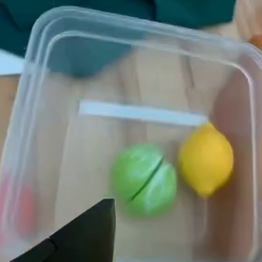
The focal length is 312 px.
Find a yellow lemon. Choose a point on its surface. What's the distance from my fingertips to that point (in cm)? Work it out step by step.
Where the fingertips would meet: at (189, 215), depth ≈ 10.9 cm
Yellow lemon: at (206, 160), depth ≈ 22.8 cm
Ahead = object depth − fingertip depth = 22.8 − 10.9 = 11.9 cm
Right of the fingertips ≈ 2.4 cm
Down from the fingertips ≈ -2.1 cm
Straight-line distance = √(ahead² + right² + down²) = √(11.9² + 2.4² + (-2.1)²) = 12.3 cm
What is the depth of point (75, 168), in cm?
24.7
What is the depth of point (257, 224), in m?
0.206
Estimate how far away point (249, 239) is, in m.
0.209
